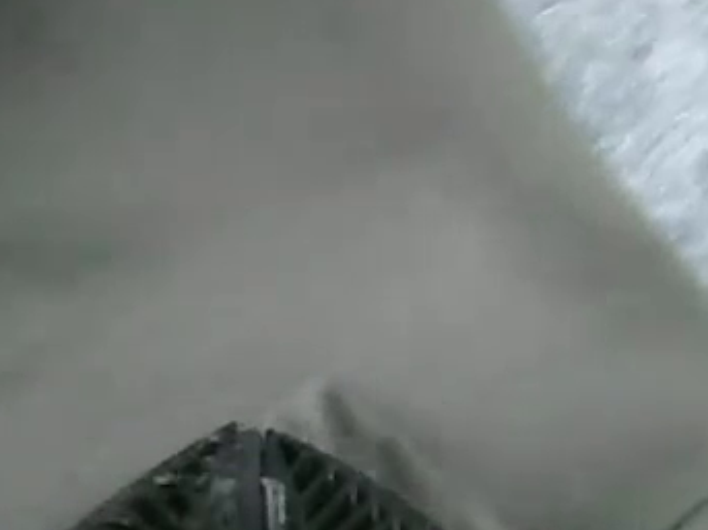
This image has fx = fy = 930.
> distance from camera to the hemmed sleeve at (694, 504)?
Options: 17.8 centimetres | 10.0 centimetres
17.8 centimetres
> Which one is more in the foreground, the surface at (700, 209) or the surface at (296, 163)?
Options: the surface at (296, 163) | the surface at (700, 209)
the surface at (296, 163)
> Does the surface at (269, 106) fall at a range of less than 20 centimetres from the camera?
Options: No | Yes
Yes
> Tell me the distance from the viewpoint to the surface at (552, 110).
Options: 7.4 centimetres | 3.5 centimetres | 1.7 centimetres | 15.7 centimetres
15.7 centimetres
